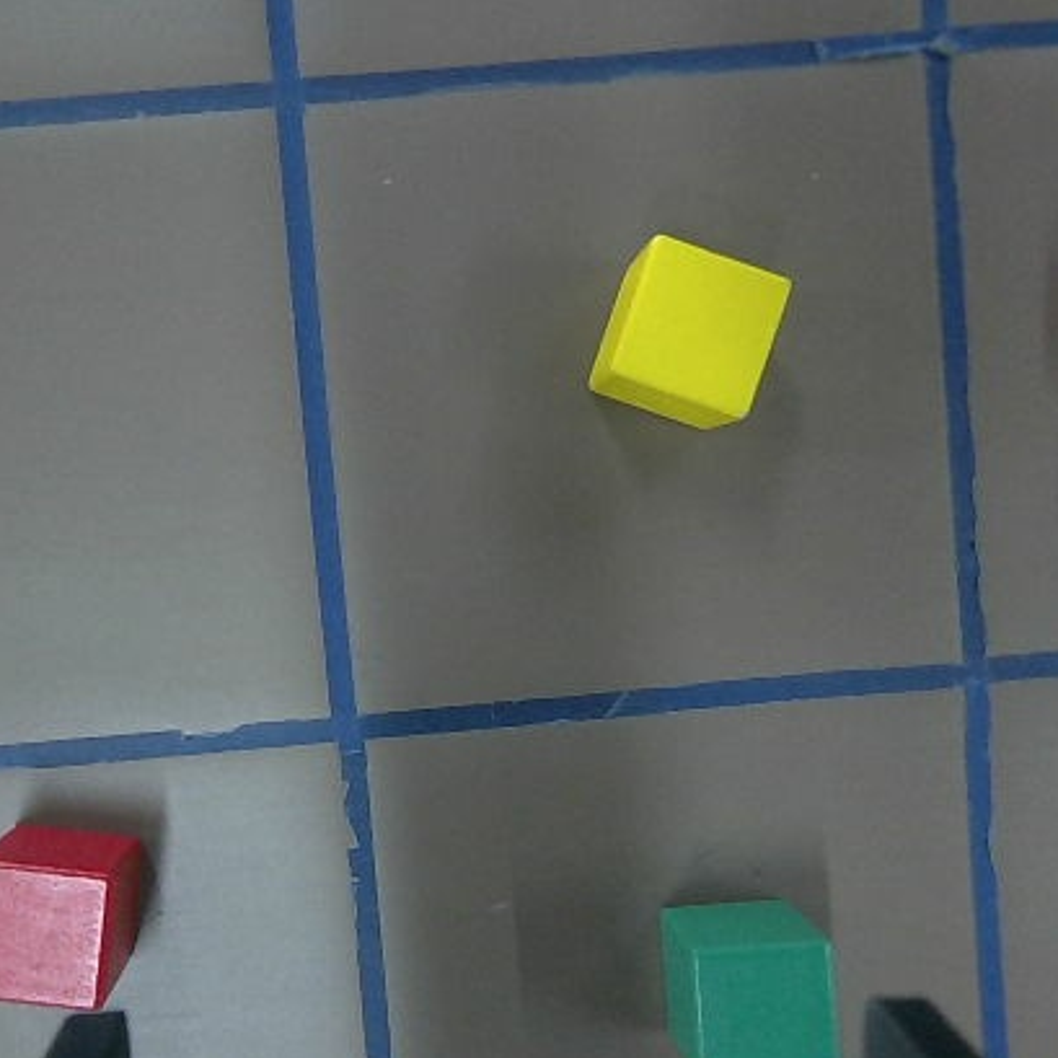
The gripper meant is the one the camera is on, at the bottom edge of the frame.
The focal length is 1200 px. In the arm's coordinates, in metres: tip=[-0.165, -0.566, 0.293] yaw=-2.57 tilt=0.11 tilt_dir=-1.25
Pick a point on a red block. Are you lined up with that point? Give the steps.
Red block: pixel (53, 893)
Where the gripper would land: (414, 747)
Error right in the picture ≈ -0.124 m
Error up in the picture ≈ -0.041 m
Picture right, in the arm's axes = (cos(yaw), sin(yaw)) = (cos(-2.57), sin(-2.57)) = (-0.841, -0.541)
Picture up, in the arm's axes = (-sin(yaw), cos(yaw)) = (0.541, -0.841)
Move = error right × picture right + error up × picture up = -0.124 × (-0.841, -0.541) + (-0.041) × (0.541, -0.841) = (0.082, 0.102) m
New position = tip + move = (-0.165, -0.566) + (0.082, 0.102) = (-0.083, -0.464) m
Distance to move = √(0.082² + 0.102²) = 0.131 m
Lined up (within 0.02 m)? 0.131 ≥ 0.02, so no
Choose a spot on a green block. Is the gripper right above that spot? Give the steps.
Green block: pixel (746, 966)
Where the gripper would land: (414, 747)
Error right in the picture ≈ 0.111 m
Error up in the picture ≈ -0.071 m
Picture right, in the arm's axes = (cos(yaw), sin(yaw)) = (cos(-2.57), sin(-2.57)) = (-0.841, -0.541)
Picture up, in the arm's axes = (-sin(yaw), cos(yaw)) = (0.541, -0.841)
Move = error right × picture right + error up × picture up = 0.111 × (-0.841, -0.541) + (-0.071) × (0.541, -0.841) = (-0.132, 0.000) m
New position = tip + move = (-0.165, -0.566) + (-0.132, 0.000) = (-0.297, -0.566) m
Distance to move = √((-0.132)² + 0.000²) = 0.132 m
Lined up (within 0.02 m)? 0.132 ≥ 0.02, so no
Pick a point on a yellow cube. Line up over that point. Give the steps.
Yellow cube: pixel (694, 314)
Where the gripper would land: (414, 747)
Error right in the picture ≈ 0.094 m
Error up in the picture ≈ 0.150 m
Picture right, in the arm's axes = (cos(yaw), sin(yaw)) = (cos(-2.57), sin(-2.57)) = (-0.841, -0.541)
Picture up, in the arm's axes = (-sin(yaw), cos(yaw)) = (0.541, -0.841)
Move = error right × picture right + error up × picture up = 0.094 × (-0.841, -0.541) + 0.150 × (0.541, -0.841) = (0.002, -0.177) m
New position = tip + move = (-0.165, -0.566) + (0.002, -0.177) = (-0.163, -0.743) m
Distance to move = √(0.002² + (-0.177)²) = 0.177 m
Already lined up (within 0.02 m)? 0.177 ≥ 0.02, so no
